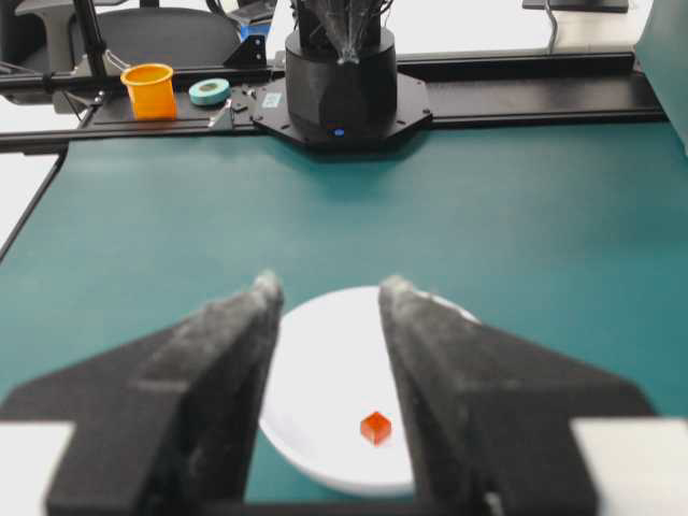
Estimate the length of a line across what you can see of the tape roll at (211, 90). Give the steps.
Physical size ≈ 4.9 cm
Opposite edges: (189, 91), (230, 91)
Apparent size = 230 - 189 = 41 px
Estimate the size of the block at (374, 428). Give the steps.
Physical size ≈ 1.9 cm
Opposite edges: (365, 438), (386, 417)
Apparent size = √((386 - 365)² + (438 - 417)²) = 30 px
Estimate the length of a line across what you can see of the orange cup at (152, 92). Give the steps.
Physical size ≈ 5.0 cm
Opposite edges: (128, 96), (172, 90)
Apparent size = √((172 - 128)² + (96 - 90)²) = 44 px
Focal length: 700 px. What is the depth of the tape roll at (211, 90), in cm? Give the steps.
Distance from the camera = focal length · physical size / apparent size = 700 · 4.9 / 41 = 83.7 cm
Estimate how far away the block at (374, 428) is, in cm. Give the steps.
Distance from the camera = focal length · physical size / apparent size = 700 · 1.9 / 30 = 44.3 cm
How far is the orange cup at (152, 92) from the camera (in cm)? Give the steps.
Distance from the camera = focal length · physical size / apparent size = 700 · 5.0 / 44 = 79.5 cm
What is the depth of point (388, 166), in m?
0.731
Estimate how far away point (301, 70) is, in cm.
73.0
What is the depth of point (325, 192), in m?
0.690
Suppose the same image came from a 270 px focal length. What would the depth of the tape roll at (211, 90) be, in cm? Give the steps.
Distance from the camera = focal length · physical size / apparent size = 270 · 4.9 / 41 = 32.3 cm
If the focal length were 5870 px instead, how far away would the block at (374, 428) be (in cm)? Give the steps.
Distance from the camera = focal length · physical size / apparent size = 5870 · 1.9 / 30 = 371.8 cm
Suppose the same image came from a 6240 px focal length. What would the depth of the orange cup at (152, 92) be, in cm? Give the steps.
Distance from the camera = focal length · physical size / apparent size = 6240 · 5.0 / 44 = 709.1 cm
